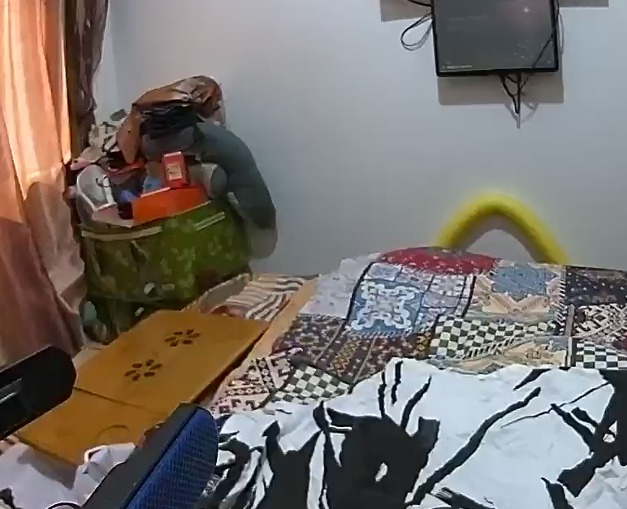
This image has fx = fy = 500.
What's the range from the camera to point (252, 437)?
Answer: 0.533 metres
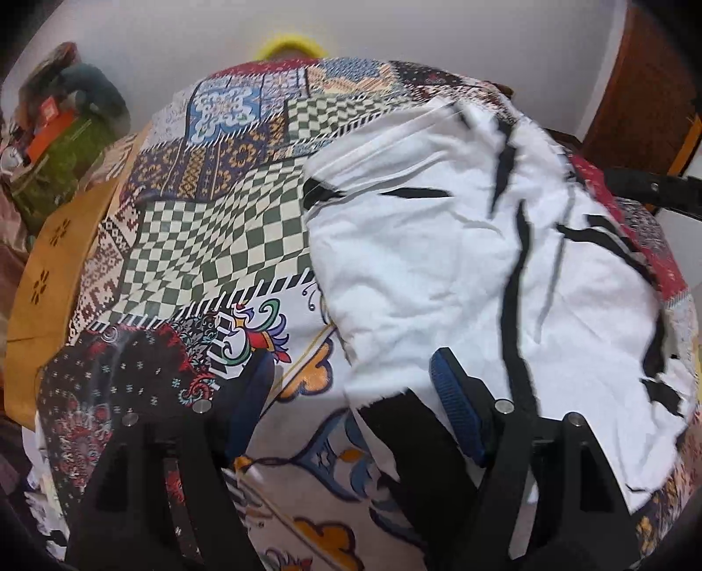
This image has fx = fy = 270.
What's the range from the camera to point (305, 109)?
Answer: 0.323 metres
